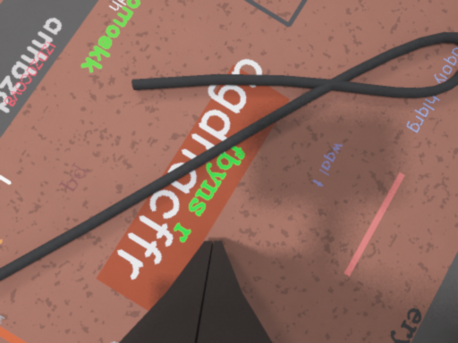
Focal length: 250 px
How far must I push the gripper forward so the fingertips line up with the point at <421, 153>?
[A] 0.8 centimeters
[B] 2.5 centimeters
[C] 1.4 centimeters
B

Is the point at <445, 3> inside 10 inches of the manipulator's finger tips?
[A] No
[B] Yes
B

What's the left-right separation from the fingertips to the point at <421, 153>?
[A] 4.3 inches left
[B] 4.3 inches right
B

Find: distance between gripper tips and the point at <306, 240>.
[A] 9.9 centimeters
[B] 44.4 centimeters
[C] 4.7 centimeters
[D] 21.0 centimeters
C

